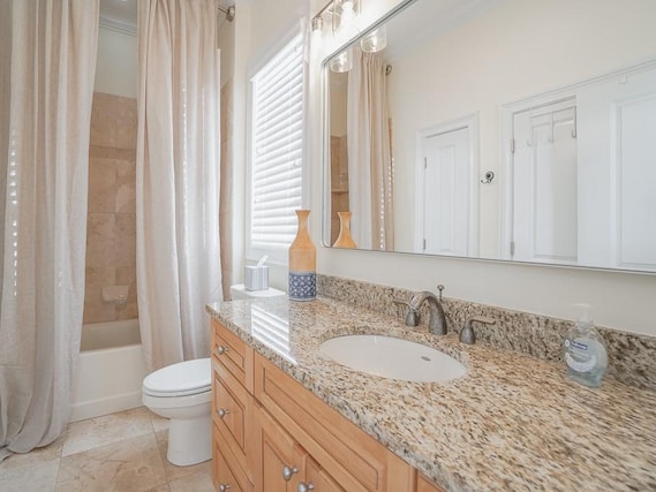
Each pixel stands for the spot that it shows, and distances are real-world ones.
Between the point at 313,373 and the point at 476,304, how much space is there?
0.53 m

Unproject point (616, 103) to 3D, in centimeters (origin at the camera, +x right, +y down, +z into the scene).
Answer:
(60, -30, 72)

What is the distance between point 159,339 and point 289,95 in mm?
1697

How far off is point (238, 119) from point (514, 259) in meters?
2.07

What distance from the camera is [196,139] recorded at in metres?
2.12

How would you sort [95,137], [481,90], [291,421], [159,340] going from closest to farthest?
[291,421]
[481,90]
[159,340]
[95,137]

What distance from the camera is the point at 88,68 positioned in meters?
1.81

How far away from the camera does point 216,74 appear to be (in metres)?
2.21

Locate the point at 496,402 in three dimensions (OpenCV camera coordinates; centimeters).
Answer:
(29, 27, 59)

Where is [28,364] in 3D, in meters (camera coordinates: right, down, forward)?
(-1.58, 0.62, 1.65)

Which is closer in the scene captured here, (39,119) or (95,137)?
(39,119)

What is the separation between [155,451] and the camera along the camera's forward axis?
1.66 m

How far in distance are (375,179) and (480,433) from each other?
983 mm

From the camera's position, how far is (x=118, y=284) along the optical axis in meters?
2.57

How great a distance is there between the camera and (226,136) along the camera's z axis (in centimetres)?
239

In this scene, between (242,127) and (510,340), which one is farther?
(242,127)

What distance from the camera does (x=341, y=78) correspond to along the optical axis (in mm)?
1493

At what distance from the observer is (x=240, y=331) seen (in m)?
1.02

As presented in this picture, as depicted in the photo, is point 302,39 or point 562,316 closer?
point 562,316

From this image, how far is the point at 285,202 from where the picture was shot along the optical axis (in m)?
1.98

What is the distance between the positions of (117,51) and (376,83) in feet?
8.00

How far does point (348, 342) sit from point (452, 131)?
2.39ft

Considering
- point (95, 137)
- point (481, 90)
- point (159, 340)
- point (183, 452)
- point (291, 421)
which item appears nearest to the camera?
point (291, 421)
